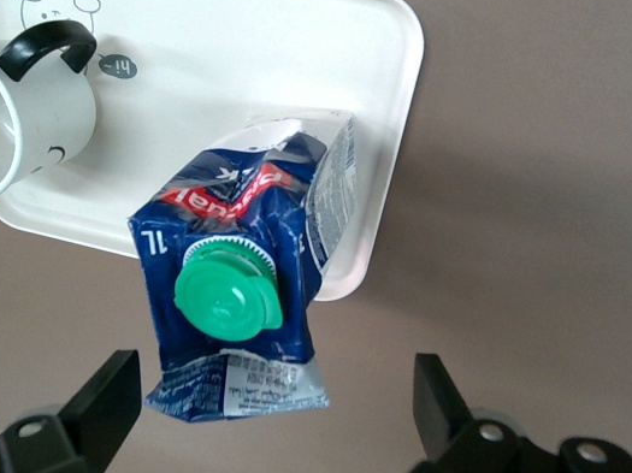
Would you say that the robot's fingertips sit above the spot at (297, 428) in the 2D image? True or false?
true
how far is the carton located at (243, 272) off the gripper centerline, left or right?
0.3 inches to the left
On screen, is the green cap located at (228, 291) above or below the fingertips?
above
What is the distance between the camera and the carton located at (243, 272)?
5.1 inches
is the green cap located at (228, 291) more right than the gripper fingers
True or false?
false
